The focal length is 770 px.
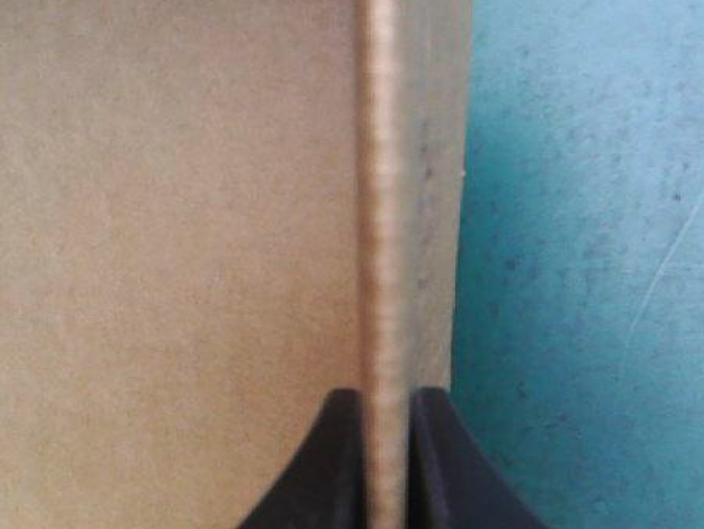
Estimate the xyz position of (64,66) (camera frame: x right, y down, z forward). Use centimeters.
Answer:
(-6.6, -4.5, 17.9)

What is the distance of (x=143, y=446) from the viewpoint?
0.203 m

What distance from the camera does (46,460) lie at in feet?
0.698

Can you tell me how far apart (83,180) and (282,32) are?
0.061 metres

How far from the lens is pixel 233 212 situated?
0.178 m

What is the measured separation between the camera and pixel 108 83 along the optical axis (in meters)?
0.177

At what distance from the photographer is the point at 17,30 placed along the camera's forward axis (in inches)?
7.07

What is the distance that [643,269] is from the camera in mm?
230

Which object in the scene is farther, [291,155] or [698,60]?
[698,60]

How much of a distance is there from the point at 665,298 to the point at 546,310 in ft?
0.113

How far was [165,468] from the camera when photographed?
0.203 m

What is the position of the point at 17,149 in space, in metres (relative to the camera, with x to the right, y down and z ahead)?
(-0.080, -0.028, 0.188)

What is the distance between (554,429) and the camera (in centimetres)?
23.3

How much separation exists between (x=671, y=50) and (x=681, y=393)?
103mm

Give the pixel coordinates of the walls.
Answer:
[657, 216]

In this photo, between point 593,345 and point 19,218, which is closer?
point 19,218

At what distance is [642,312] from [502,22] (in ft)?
0.338

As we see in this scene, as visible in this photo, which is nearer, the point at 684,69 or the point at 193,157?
the point at 193,157
